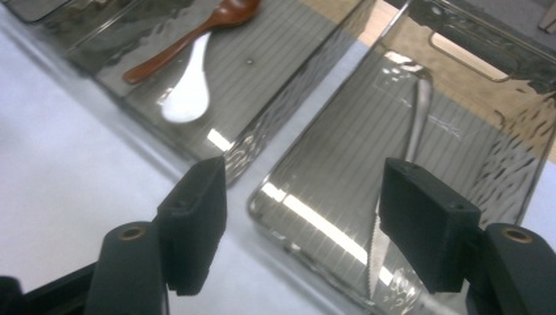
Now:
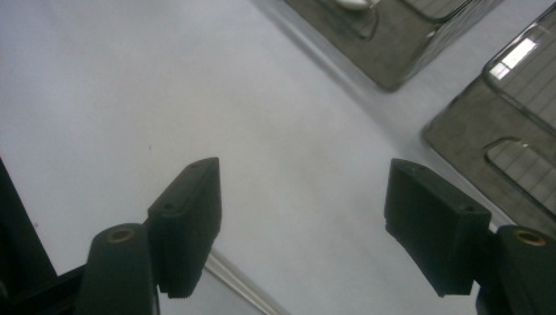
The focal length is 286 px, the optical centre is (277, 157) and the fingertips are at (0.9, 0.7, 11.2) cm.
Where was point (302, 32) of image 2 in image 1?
[148, 144]
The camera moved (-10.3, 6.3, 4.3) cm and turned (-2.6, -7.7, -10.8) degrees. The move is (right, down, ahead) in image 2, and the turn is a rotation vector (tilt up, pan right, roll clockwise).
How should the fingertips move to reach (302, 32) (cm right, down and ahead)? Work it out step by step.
In image 1: (148, 144)
Lens distortion: small
With the camera's turn undone = (148, 144) rotated by (2.6, 7.7, 10.8) degrees = (197, 113)
Shift in x = 197 − 302 = -105 px
Pixels from centre = 197 − 277 = -80 px
Depth = (focal length × move right − pixels from centre × move ahead) / shift = (286 × (-10.3) − (-80) × 4.3) / (-105) = (-2945.8 − (-344)) / (-105) = -2601.8 / (-105) = 24.8 cm
Right of the camera = (x − centre x) × depth / focal length = (302 − 277) × 24.8 / 286 = 2.2 cm
Down from the camera = (y − centre y) × depth / focal length = (32 − 157) × 24.8 / 286 = -10.8 cm
From the fingertips = (right, down, depth) − fingertips = (2.2, -10.8, 24.8) − (0.9, 0.7, 11.2) = (1.3, -11.5, 13.6) cm
Would closing now pinch that exact spot? no
